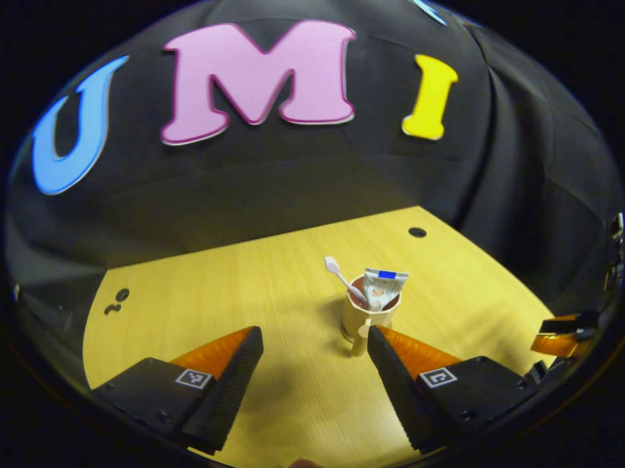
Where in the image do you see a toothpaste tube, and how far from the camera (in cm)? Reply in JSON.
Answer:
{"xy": [381, 286], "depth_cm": 22.8}

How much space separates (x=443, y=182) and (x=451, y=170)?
0.061 metres

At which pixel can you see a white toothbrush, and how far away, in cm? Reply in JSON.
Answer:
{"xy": [334, 269], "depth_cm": 24.5}

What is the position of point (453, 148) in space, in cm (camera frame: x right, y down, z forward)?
(43.8, -31.0, 49.1)

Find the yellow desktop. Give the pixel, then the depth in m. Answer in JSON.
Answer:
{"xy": [211, 305], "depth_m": 0.373}

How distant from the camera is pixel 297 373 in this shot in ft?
0.841

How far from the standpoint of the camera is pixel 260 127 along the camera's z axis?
32.0cm

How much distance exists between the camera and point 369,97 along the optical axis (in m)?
0.324

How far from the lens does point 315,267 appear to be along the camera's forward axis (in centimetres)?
47.1

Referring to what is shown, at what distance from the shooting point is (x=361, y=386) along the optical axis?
0.751ft

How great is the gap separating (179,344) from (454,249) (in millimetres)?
723

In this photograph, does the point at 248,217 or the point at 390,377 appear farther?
the point at 248,217

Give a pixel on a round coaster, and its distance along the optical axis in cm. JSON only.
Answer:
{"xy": [348, 336], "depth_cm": 31.0}

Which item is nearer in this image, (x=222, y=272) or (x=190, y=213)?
(x=190, y=213)

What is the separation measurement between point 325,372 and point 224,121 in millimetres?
496

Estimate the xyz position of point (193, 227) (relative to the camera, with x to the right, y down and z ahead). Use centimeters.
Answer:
(-28.6, -2.1, 44.1)

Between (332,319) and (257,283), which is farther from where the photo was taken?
(257,283)

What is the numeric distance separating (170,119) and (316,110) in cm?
26.4

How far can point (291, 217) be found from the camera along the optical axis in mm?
524

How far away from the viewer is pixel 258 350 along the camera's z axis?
0.122 meters

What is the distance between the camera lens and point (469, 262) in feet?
1.458
